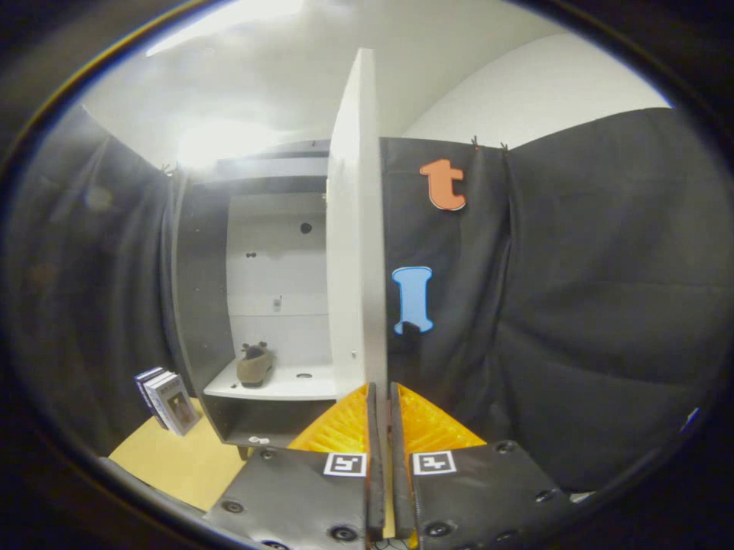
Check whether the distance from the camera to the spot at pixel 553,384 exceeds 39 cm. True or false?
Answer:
true
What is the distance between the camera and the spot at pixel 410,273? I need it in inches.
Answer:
33.7 in
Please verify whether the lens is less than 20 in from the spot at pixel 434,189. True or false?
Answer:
false
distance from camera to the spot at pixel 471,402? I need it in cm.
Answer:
87.7 cm
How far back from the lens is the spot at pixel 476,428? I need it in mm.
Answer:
863 mm
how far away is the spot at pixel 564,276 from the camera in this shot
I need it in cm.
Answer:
56.7 cm
